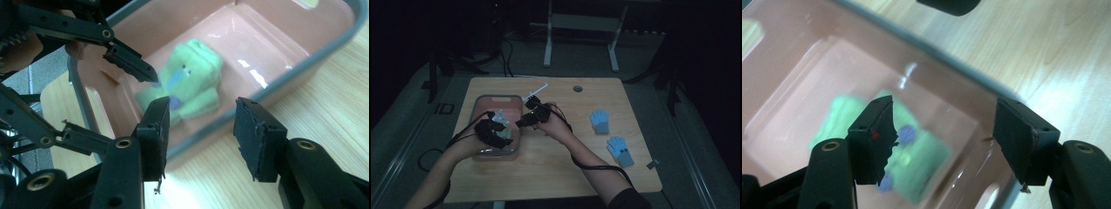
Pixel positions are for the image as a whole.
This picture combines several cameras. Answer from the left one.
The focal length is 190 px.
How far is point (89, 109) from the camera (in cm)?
20.2
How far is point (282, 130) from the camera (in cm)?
7.1
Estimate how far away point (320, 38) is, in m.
0.21
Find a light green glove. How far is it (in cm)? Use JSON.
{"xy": [191, 83], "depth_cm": 21.4}
